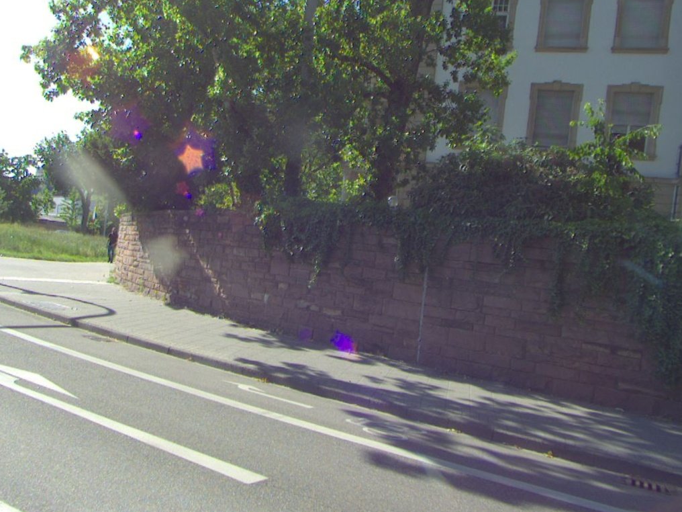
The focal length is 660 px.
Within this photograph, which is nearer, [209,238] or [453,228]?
[453,228]

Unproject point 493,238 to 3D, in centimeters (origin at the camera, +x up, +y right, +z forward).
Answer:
(25, 234, 1093)

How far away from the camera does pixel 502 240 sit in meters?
10.9

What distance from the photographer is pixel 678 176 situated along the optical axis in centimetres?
2964

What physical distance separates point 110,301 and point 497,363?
947 centimetres

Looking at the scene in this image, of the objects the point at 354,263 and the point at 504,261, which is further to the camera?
the point at 354,263

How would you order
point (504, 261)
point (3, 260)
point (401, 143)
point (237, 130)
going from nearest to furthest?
1. point (504, 261)
2. point (237, 130)
3. point (401, 143)
4. point (3, 260)

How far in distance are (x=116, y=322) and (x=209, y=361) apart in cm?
344

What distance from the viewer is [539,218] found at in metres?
10.9

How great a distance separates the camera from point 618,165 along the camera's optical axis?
13431 mm

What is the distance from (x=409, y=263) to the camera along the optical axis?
1165 cm

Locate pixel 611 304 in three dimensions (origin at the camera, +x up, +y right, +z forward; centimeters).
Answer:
(-66, 375, 1005)

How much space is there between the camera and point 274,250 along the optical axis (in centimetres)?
1383

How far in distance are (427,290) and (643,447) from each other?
4308 millimetres

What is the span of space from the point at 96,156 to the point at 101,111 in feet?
3.96

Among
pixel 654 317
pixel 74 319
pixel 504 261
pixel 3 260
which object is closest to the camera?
pixel 654 317

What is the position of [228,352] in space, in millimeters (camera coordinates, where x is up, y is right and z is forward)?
(-1499, -1820, 10514)

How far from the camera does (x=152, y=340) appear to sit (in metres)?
10.6

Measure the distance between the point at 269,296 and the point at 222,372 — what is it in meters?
4.62

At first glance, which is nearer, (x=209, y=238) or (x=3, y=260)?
(x=209, y=238)

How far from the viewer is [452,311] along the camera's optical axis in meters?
11.3

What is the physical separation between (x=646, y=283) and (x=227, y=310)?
8.39 metres

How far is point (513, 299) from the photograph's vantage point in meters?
10.7
